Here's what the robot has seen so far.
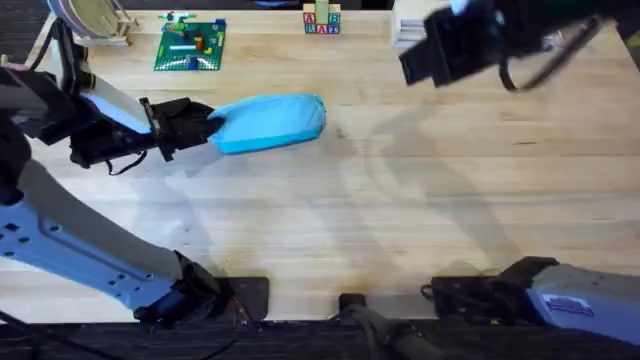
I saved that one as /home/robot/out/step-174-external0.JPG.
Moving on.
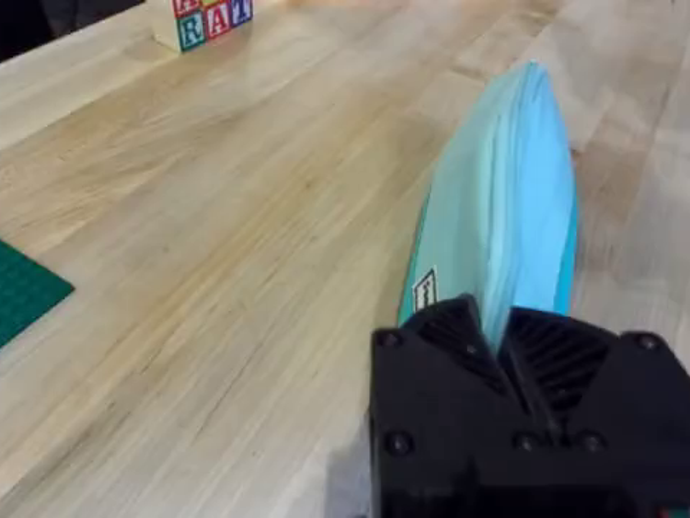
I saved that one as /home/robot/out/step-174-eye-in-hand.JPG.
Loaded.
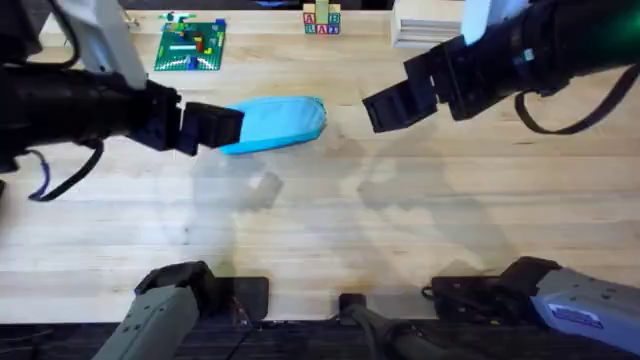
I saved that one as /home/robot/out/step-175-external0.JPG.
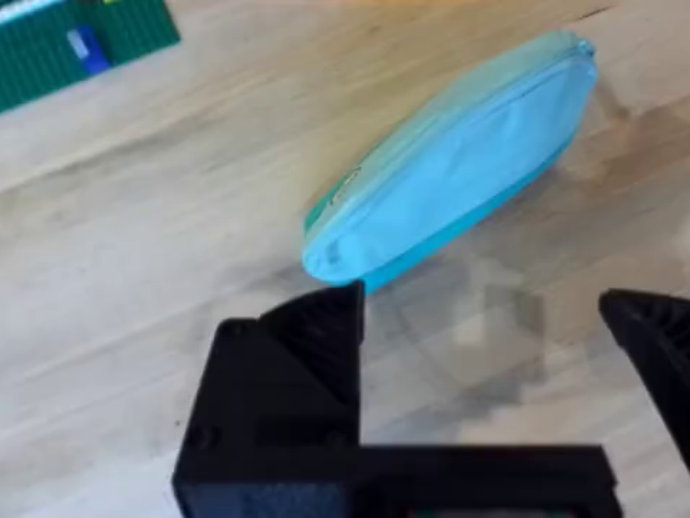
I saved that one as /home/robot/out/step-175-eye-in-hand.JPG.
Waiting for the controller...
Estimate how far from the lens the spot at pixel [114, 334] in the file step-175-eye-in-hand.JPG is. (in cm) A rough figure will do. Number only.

39

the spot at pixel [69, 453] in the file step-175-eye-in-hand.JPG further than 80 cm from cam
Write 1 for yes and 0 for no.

0

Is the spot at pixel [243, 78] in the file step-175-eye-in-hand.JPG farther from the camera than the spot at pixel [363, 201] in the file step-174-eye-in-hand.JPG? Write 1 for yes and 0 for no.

1

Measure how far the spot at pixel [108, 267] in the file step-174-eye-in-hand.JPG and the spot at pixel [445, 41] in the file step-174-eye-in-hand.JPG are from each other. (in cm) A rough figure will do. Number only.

36

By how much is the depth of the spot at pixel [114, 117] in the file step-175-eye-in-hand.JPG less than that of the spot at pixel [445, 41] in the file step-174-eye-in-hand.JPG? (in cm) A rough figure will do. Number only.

7

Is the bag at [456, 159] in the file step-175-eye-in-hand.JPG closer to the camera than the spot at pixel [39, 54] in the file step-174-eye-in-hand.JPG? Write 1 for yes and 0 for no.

1

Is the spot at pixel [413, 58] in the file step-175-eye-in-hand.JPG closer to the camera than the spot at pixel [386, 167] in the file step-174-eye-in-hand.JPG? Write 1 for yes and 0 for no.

0

